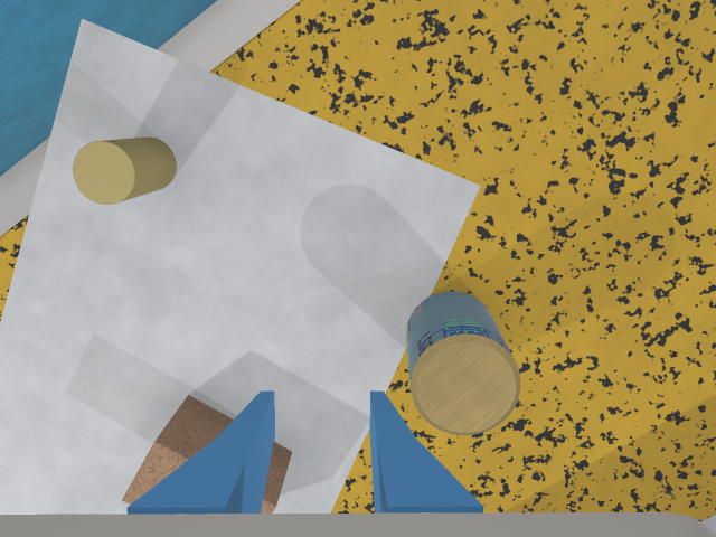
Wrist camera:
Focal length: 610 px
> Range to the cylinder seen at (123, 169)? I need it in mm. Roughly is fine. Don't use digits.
Four hundred nine millimetres.
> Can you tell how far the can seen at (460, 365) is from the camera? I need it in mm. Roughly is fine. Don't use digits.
Four hundred two millimetres.
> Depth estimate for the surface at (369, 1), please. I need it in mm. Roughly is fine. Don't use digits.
Four hundred fifty-three millimetres.
